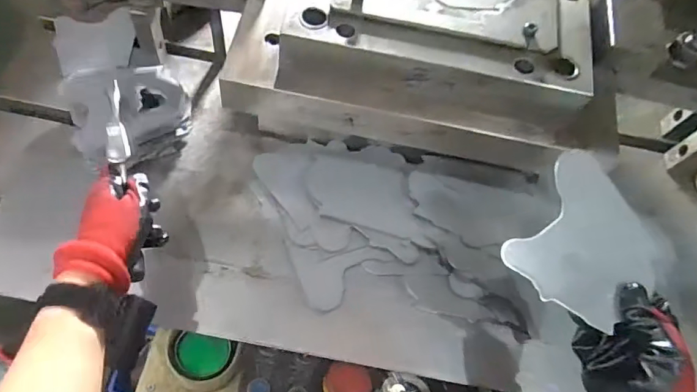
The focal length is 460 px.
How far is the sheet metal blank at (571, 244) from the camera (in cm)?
41.8
